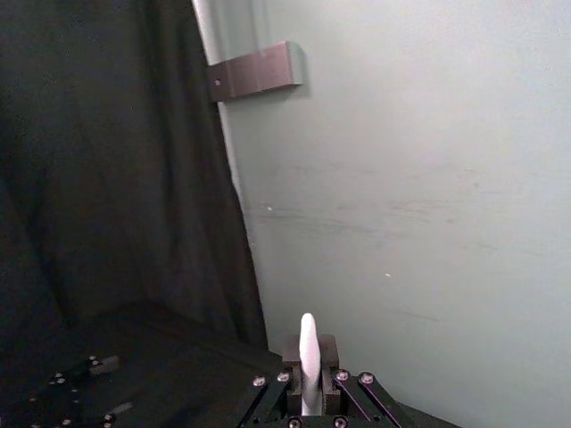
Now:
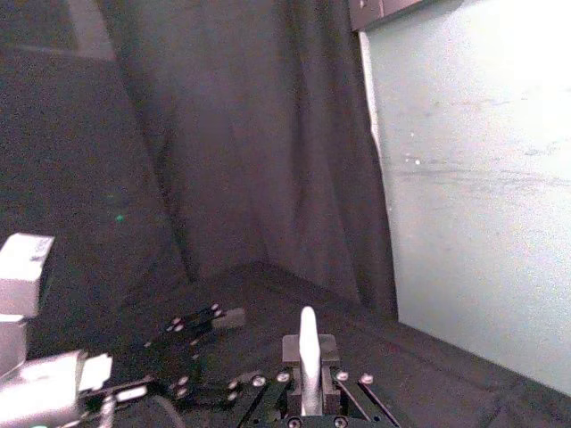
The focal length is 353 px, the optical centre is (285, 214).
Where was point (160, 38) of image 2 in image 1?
[29, 105]
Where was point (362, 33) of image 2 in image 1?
[220, 103]
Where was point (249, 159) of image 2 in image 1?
[124, 209]
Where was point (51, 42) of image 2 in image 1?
out of view
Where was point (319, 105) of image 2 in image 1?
[187, 162]
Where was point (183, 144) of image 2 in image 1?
[56, 200]
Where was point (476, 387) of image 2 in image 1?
hidden
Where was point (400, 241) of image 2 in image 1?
[263, 270]
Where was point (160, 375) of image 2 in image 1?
[44, 422]
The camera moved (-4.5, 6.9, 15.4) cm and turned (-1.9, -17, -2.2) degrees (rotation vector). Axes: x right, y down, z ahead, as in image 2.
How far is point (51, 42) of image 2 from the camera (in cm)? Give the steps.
In image 1: out of view, so can't triangulate
Depth by eye ≈ 56.7 cm
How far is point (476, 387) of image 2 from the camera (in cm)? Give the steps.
In image 1: hidden, so can't triangulate
Depth by eye ≈ 38.6 cm
